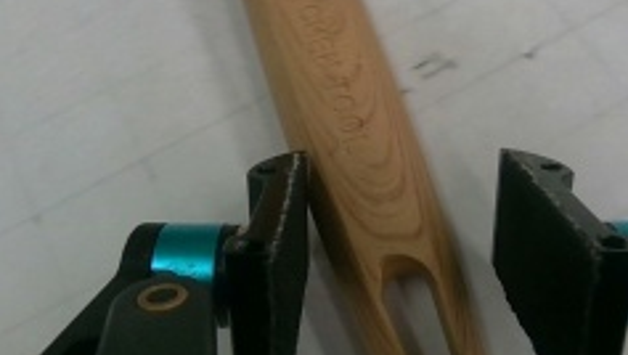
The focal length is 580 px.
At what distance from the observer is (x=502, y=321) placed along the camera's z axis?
10.4cm

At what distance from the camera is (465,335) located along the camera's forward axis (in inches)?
3.85

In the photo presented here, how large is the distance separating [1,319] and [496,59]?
0.376 ft

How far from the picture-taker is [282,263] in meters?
0.073

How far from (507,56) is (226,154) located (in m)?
0.064

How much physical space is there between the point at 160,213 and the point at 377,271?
52 millimetres

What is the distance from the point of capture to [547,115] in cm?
11.8

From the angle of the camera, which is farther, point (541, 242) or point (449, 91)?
point (449, 91)

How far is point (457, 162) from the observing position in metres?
0.117

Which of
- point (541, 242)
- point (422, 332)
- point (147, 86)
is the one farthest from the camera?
point (147, 86)

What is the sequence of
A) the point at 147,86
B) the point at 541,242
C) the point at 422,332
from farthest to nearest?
the point at 147,86 → the point at 422,332 → the point at 541,242

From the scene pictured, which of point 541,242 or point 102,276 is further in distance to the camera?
point 102,276

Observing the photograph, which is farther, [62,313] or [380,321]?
[62,313]

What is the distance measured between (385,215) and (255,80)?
5.2cm

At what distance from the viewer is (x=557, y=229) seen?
73 millimetres

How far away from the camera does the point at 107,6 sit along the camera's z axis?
0.138m

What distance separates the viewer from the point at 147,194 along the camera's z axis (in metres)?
0.121

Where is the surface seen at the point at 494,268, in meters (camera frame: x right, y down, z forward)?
(0.033, 0.017, 0.104)

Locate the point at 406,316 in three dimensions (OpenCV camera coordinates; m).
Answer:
(0.017, 0.026, 0.106)

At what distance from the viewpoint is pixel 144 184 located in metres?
0.122

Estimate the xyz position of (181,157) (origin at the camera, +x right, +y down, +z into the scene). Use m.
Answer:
(-0.028, -0.004, 0.123)

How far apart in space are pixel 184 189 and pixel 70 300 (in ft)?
0.101

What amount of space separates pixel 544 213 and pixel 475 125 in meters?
0.046
